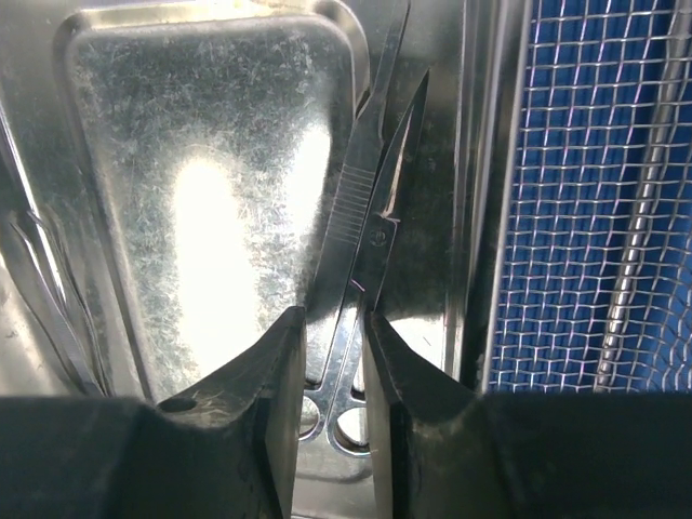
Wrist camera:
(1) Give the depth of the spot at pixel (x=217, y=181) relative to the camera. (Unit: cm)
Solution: 14.3cm.
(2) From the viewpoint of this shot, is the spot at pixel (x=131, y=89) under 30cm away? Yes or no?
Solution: Yes.
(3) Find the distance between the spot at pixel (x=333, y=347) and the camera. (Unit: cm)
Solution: 16.4cm.
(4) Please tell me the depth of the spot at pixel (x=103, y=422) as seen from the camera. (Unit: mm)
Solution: 33mm.
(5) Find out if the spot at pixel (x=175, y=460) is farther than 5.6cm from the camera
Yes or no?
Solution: No.
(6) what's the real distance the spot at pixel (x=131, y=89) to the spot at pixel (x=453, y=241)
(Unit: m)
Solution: 0.105m.
